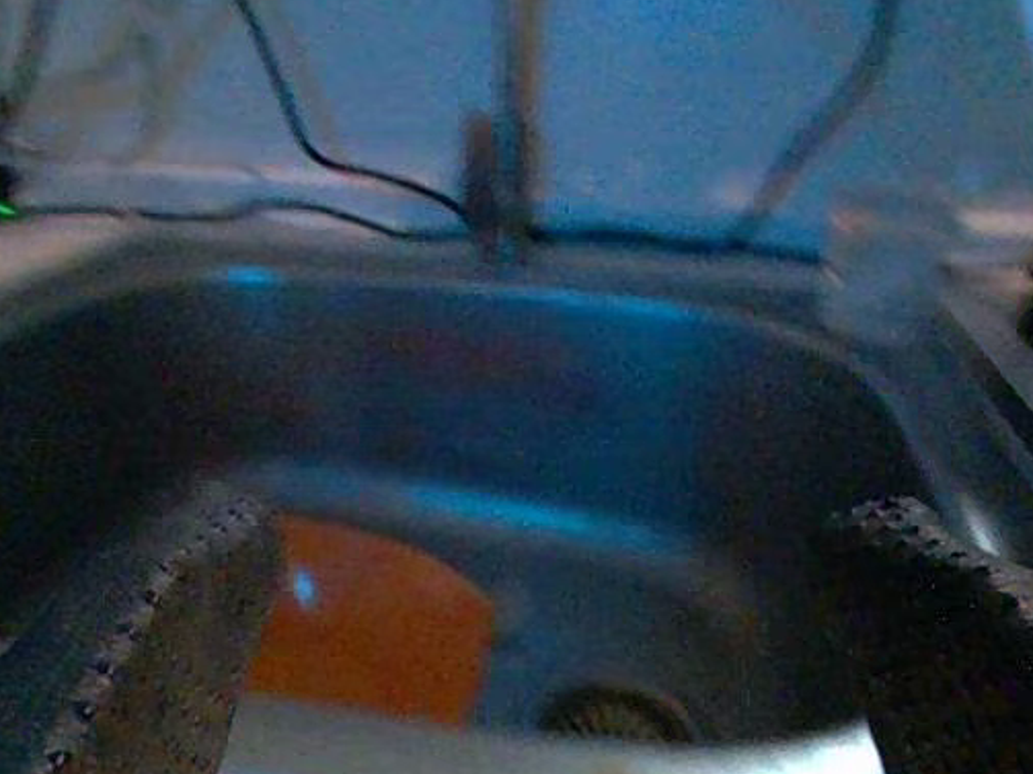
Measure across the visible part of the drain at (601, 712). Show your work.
True size: about 7.8 cm
Endpoints: (546, 708), (687, 719)
Apparent size = sqrt((687 - 546)^2 + (719 - 708)^2) = 141 px
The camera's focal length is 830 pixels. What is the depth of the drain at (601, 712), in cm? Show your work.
Distance from the camera = focal length * true size / apparent size = 830 * 7.8 / 141 = 45.9 cm
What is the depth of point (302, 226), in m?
0.618
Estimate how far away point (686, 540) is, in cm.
53.6
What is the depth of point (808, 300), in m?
0.494
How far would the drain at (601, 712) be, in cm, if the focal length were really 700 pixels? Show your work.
Distance from the camera = focal length * true size / apparent size = 700 * 7.8 / 141 = 38.7 cm
